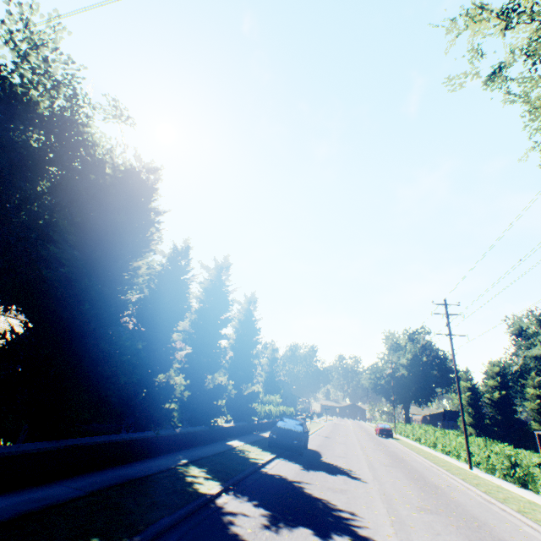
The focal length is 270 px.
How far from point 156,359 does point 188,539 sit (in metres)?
7.11

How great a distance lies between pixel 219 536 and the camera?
5.13m

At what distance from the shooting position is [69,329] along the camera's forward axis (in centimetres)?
765

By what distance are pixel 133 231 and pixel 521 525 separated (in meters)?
15.6

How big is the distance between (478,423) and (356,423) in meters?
30.9

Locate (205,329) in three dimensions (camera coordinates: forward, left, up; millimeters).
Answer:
(15797, 3776, -3431)

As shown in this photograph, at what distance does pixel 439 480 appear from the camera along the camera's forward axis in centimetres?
1334

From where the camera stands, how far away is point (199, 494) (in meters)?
6.69

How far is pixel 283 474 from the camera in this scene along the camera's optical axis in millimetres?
10203

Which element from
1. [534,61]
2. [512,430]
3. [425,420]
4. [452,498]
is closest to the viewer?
[452,498]

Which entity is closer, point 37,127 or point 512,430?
point 37,127

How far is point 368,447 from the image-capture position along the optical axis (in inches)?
889

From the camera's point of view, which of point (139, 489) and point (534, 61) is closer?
point (139, 489)

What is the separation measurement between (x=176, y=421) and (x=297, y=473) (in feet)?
17.0

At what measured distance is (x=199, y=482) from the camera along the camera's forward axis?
762 cm

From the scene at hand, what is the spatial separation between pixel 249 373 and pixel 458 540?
15331mm

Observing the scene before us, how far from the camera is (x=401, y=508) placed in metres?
8.25

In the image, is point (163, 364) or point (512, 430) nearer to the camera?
point (163, 364)

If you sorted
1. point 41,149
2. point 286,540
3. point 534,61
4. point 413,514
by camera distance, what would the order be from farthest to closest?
1. point 534,61
2. point 41,149
3. point 413,514
4. point 286,540

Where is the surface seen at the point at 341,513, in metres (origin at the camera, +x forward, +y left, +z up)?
(7.13, -1.86, -6.40)

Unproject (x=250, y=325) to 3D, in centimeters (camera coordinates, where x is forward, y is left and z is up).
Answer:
(2258, 166, -462)

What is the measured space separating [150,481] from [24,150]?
11.6 meters

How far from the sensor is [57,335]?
771 centimetres
